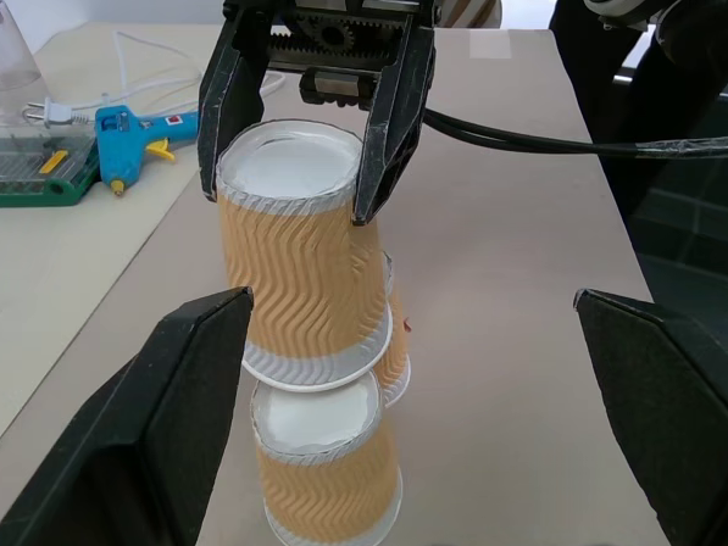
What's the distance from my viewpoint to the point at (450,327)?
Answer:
about 31.7 cm
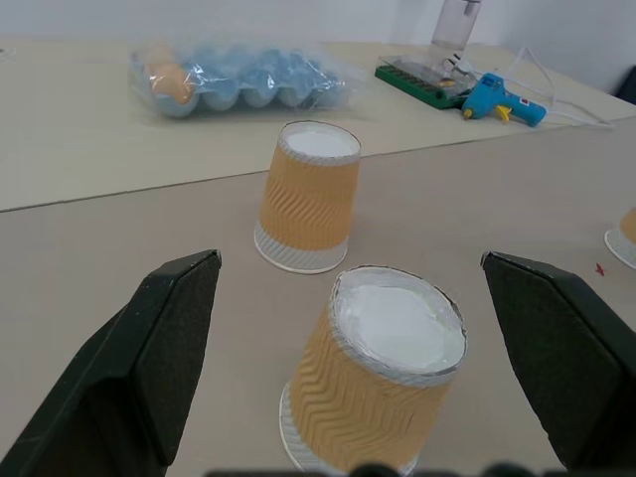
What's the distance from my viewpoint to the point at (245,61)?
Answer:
about 44.5 cm
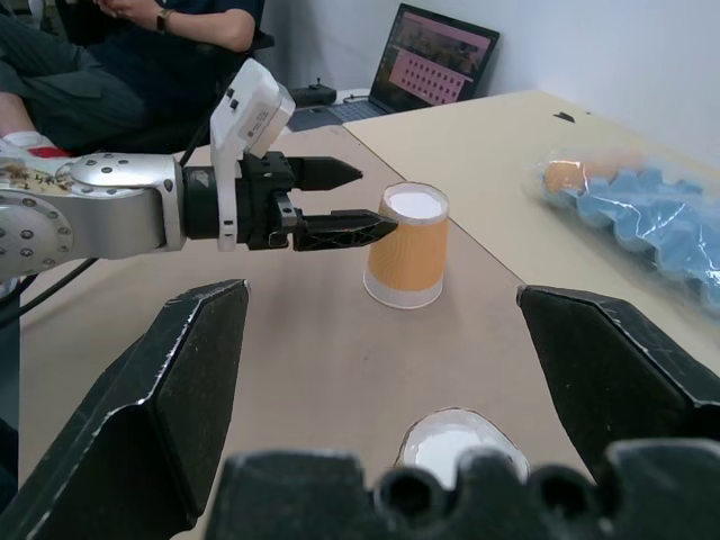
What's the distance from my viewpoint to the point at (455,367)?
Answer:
about 32.8 cm
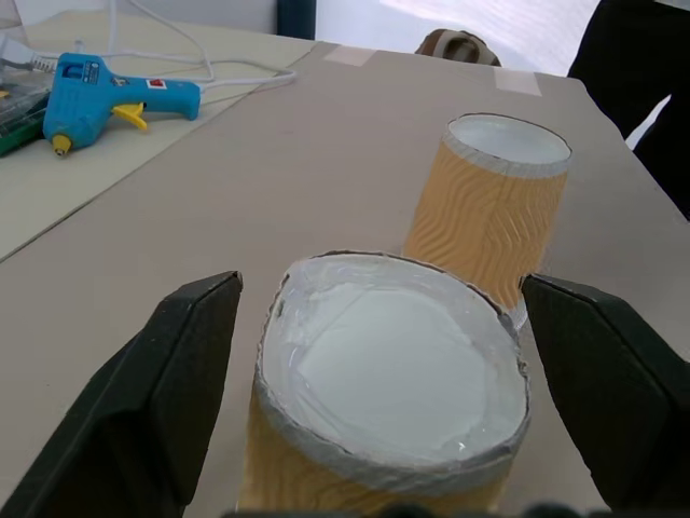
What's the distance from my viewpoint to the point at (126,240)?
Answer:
about 23.0 cm
